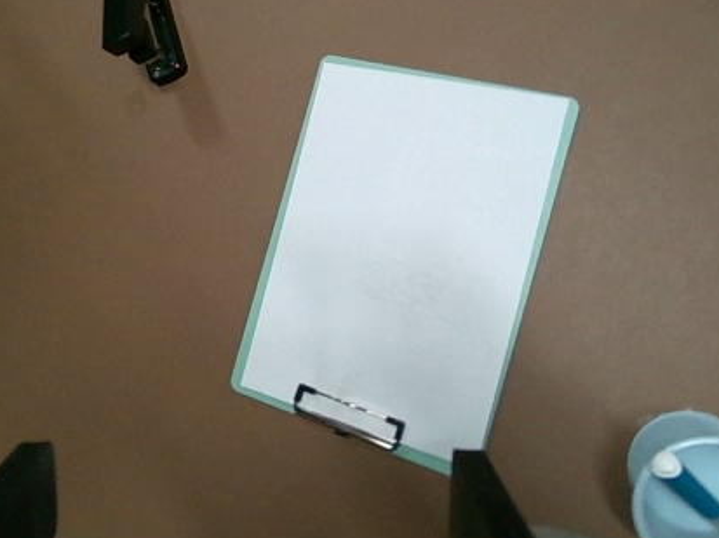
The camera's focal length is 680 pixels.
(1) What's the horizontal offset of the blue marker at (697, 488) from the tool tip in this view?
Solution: 24.8cm right
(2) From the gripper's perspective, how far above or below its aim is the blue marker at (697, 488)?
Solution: 12.8cm down
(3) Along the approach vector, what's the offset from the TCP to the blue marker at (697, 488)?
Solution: 22.0cm
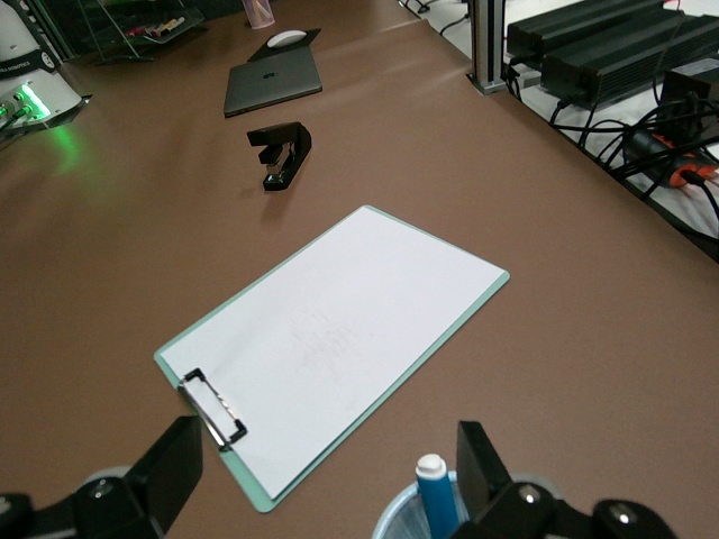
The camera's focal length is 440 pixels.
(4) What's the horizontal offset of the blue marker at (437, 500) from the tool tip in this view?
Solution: 4.7cm right
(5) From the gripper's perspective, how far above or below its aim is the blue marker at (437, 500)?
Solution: 5.3cm down
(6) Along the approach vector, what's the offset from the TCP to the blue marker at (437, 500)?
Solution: 3.4cm
